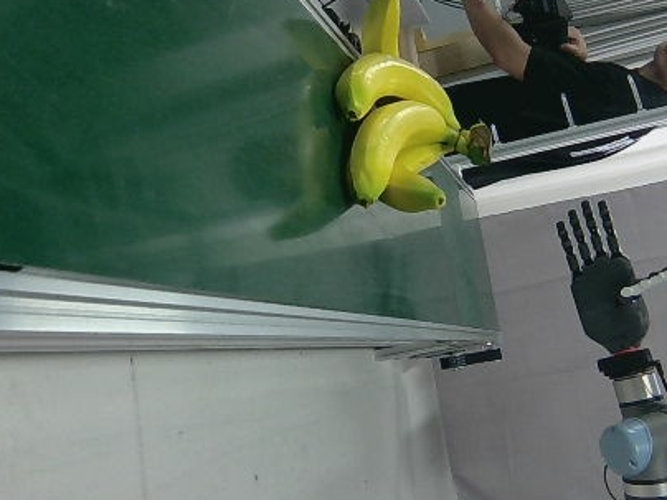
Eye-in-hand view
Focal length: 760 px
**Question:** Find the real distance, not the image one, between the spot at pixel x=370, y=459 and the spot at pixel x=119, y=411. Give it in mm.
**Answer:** I get 655 mm.

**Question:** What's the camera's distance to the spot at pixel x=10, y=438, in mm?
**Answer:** 512 mm, roughly.

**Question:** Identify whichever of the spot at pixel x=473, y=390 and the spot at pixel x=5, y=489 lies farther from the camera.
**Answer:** The spot at pixel x=473, y=390 is more distant.

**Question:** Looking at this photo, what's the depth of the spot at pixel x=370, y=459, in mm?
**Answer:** Looks like 1207 mm.

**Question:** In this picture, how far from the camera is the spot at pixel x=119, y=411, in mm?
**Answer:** It's about 627 mm away.

